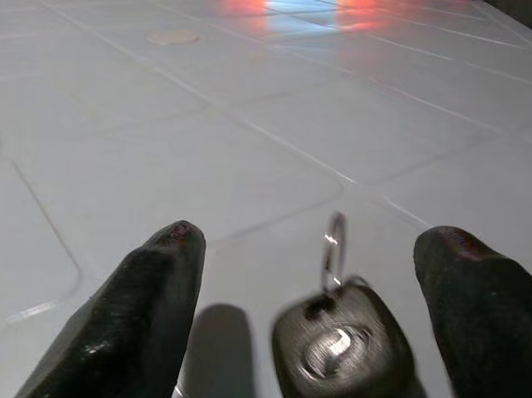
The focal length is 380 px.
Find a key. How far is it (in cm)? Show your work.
Location: (343, 358)
Opposite edges: (276, 375), (393, 316)
Apparent span = sqrt((393 - 276)^2 + (375 - 316)^2) = 131 px
Physical span: about 3.3 cm
Distance = focal length * physical span / apparent span = 380 * 3.3 / 131 = 9.6 cm
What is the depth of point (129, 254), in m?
0.079
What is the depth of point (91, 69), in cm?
27.8
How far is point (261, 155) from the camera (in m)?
0.193
